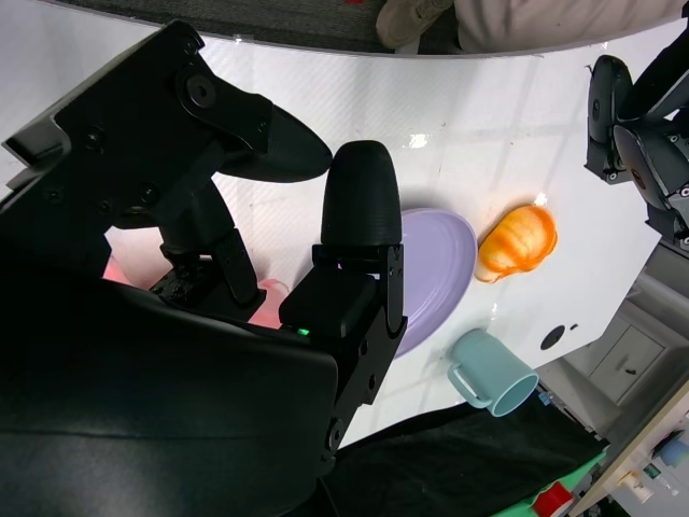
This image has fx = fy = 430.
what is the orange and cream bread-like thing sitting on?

it's sitting on the white table, next to the purple plate.

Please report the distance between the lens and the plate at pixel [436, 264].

45.7 cm or so.

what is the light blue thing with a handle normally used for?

it's a mug, normally used for drinking things like coffee or tea.

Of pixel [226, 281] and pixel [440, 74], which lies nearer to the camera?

Pixel [226, 281] is the nearer one.

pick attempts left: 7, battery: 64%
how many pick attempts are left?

there are 7 pick attempts left.

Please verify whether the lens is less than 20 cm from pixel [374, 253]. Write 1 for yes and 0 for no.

1

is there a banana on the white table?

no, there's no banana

